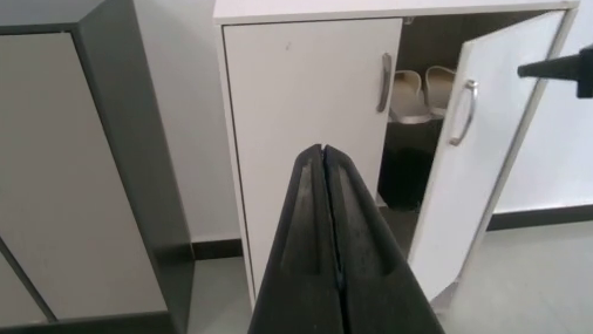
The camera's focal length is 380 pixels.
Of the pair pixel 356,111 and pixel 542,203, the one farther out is pixel 542,203.
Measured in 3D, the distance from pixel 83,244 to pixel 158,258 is 130 millimetres.
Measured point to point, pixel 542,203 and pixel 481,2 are 824 millimetres apart.
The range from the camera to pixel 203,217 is 966 millimetres.
